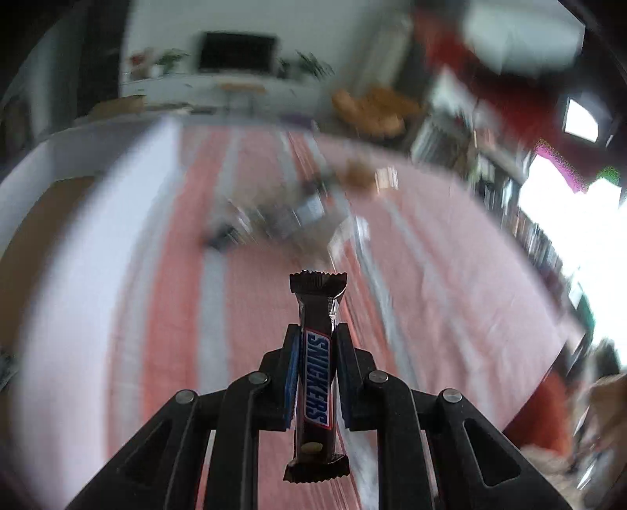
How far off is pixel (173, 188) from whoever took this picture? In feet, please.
1.0 ft
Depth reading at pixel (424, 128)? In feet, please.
6.7 ft
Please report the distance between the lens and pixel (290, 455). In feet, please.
0.5 ft
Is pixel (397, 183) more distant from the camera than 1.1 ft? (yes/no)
yes
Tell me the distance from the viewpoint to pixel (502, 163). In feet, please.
5.9 ft
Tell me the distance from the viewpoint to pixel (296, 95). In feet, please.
7.2 ft
